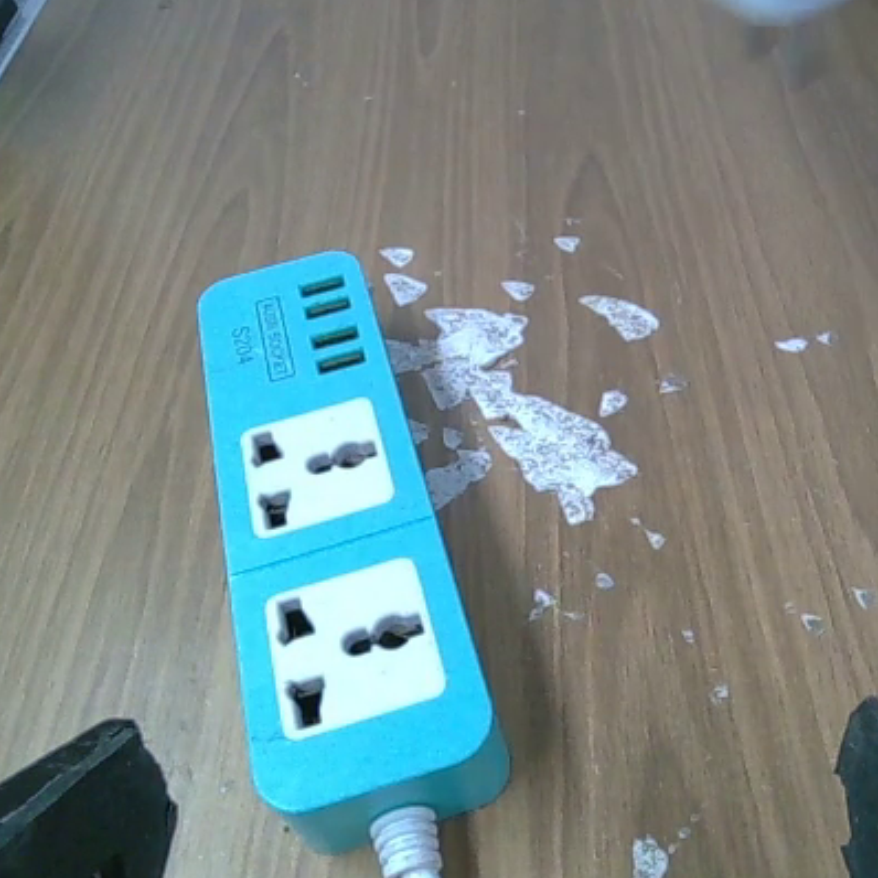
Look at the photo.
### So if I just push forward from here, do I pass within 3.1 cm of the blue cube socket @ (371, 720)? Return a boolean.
False

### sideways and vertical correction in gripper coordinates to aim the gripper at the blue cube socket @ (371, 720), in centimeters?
2.6 to the left, then 4.8 down

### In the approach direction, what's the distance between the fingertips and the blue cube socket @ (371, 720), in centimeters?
6.0

